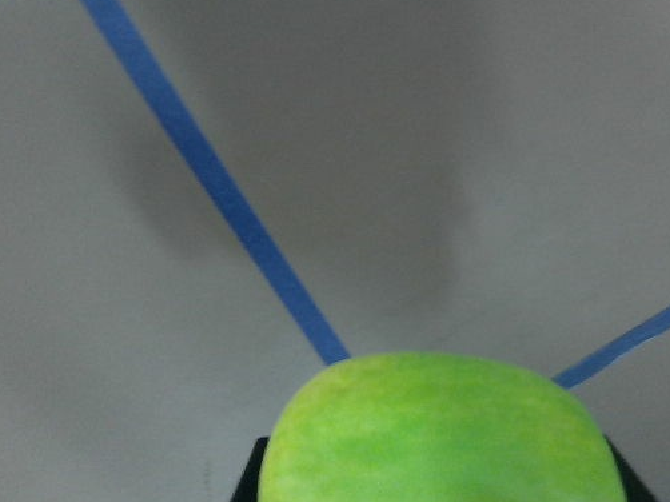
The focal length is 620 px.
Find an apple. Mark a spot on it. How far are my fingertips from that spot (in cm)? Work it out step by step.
Where the fingertips would meet: at (429, 460), depth: about 16.0 cm
Apple: at (406, 453), depth: about 12.5 cm
Forward = object depth - fingertip depth = 12.5 - 16.0 = -3.5 cm
Right of the fingertips: about -0.7 cm
Down from the fingertips: about -1.4 cm
Total distance = sqrt(forward^2 + right^2 + down^2) = sqrt((-3.5)^2 + (-0.7)^2 + (-1.4)^2) = 3.8 cm
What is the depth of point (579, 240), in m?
0.25
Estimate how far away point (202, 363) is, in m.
0.24
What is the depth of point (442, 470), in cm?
12.2
